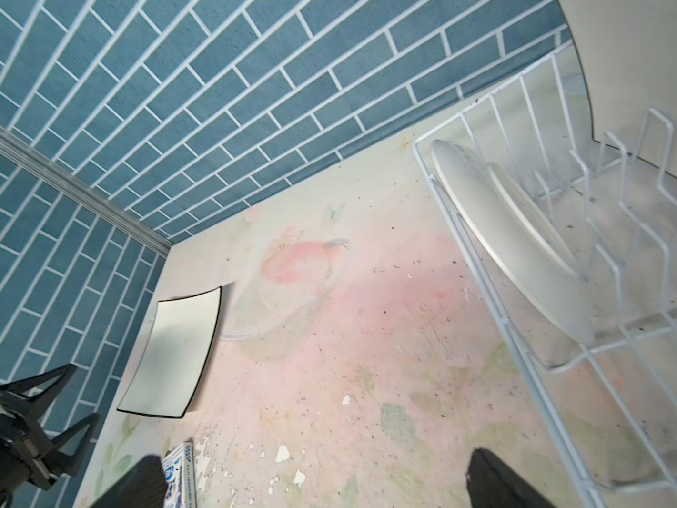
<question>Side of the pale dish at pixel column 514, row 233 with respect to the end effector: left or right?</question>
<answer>right</answer>
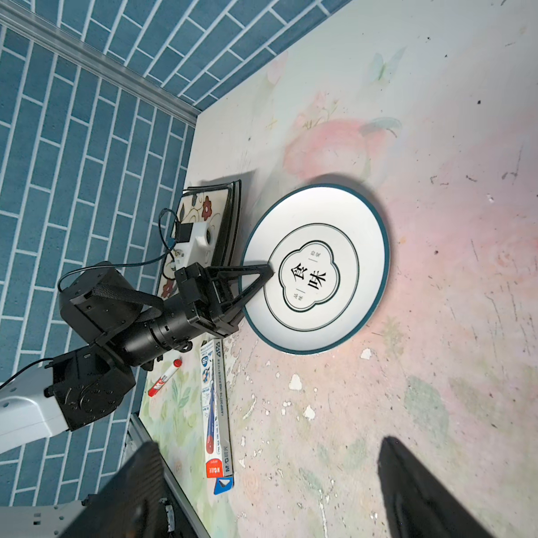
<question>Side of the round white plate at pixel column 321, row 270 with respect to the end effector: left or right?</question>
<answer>right</answer>
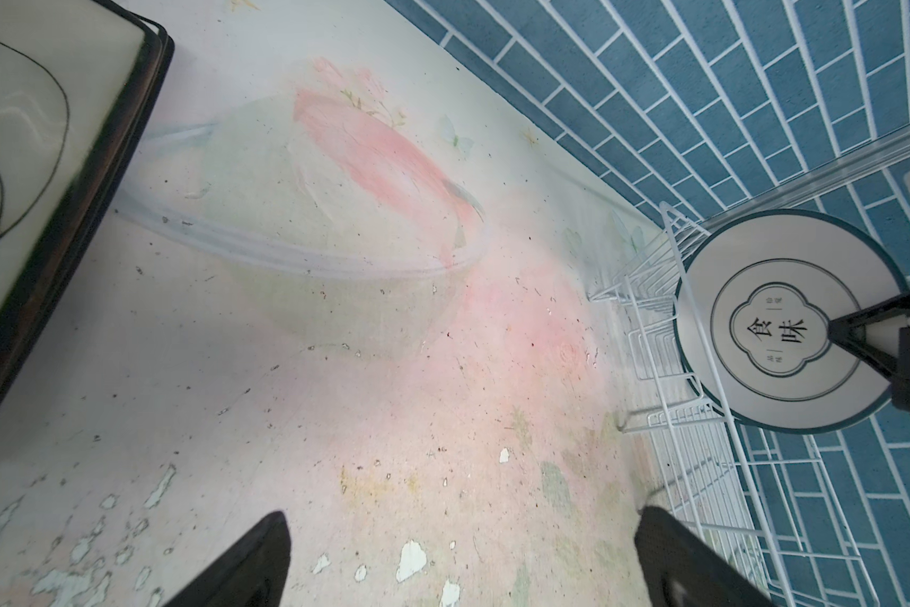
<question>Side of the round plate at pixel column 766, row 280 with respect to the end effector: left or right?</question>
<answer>right</answer>
